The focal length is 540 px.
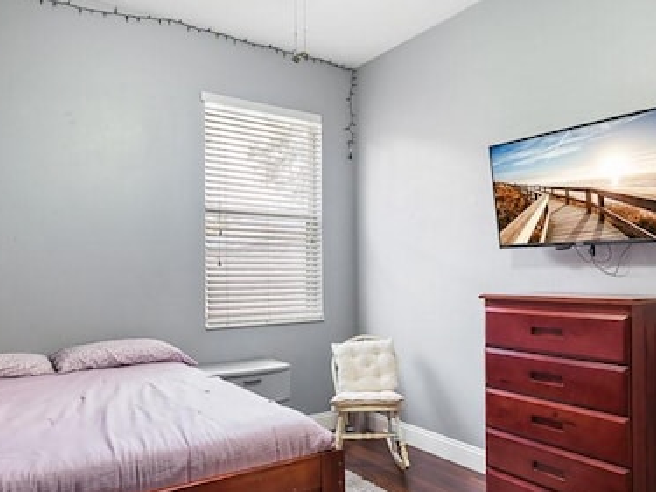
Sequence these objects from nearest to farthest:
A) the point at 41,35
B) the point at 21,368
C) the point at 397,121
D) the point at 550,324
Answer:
the point at 550,324 < the point at 21,368 < the point at 41,35 < the point at 397,121

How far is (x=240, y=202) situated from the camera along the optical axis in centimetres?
397

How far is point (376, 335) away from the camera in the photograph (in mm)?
4203

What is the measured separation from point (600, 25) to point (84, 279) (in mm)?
3232

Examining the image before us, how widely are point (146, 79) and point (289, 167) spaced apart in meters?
1.15

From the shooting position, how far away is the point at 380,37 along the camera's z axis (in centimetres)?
390

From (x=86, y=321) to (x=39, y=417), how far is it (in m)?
1.49

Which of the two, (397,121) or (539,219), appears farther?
(397,121)

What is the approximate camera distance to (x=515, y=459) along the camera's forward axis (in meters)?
2.49

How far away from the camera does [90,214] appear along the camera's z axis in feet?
11.3

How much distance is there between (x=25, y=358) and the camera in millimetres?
2897

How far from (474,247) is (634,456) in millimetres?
1574

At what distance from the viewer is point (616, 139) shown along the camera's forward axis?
7.66 feet

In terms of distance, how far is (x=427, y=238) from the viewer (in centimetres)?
372

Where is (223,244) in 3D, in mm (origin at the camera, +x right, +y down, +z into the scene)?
(-733, -9, 3891)

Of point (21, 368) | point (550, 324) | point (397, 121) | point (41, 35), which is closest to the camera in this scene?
point (550, 324)

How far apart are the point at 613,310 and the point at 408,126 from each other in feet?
7.20

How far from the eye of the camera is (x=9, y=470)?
1472mm

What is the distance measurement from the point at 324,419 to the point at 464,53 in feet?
9.27

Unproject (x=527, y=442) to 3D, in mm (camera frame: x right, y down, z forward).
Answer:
(940, 920, 2444)

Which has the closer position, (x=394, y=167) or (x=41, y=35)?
(x=41, y=35)

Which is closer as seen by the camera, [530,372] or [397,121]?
[530,372]

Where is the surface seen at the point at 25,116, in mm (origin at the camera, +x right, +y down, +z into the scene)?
(-1743, -748, 3283)
